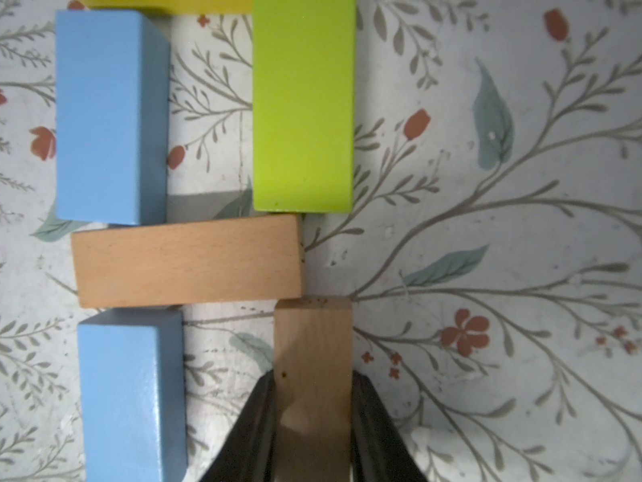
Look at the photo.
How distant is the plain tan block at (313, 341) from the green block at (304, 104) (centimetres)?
6.6 centimetres
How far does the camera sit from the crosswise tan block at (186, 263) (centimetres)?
8.5 centimetres
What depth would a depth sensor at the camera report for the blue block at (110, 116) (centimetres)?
8.2 centimetres
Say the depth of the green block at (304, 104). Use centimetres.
7.8 centimetres
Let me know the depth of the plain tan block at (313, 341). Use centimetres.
8.3 centimetres
